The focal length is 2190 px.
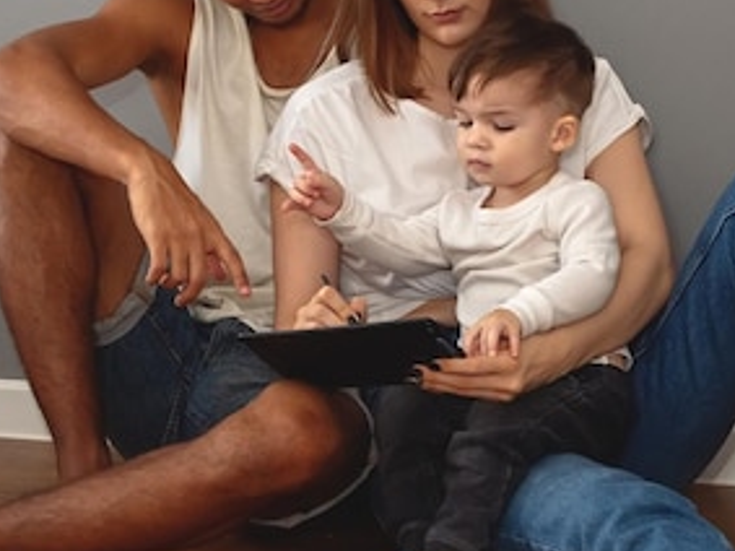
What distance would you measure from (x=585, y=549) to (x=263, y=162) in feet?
1.99

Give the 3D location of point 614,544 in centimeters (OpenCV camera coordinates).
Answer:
(24, 26, 213)

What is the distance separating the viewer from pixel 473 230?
2377 millimetres

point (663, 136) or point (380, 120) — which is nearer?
point (380, 120)

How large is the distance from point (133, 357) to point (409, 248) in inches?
15.8

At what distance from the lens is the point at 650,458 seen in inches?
96.1

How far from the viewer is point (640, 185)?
2432mm

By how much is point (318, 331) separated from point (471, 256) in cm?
31

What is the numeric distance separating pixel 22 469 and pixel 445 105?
0.94 metres

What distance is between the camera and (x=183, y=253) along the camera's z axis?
228 centimetres

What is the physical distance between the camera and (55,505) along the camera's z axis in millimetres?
2362

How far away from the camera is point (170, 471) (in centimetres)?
232

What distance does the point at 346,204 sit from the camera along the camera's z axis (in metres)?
2.37

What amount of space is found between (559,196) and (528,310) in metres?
0.16

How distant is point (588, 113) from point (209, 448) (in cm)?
57

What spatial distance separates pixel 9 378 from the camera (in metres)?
3.27

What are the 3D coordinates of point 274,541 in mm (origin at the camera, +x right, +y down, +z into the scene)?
(-114, 324, 2675)

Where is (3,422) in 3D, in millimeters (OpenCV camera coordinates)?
(-539, 218, 3272)

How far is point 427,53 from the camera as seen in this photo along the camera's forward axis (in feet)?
8.15

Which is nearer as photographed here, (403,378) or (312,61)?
(403,378)

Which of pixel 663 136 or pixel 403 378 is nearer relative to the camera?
pixel 403 378
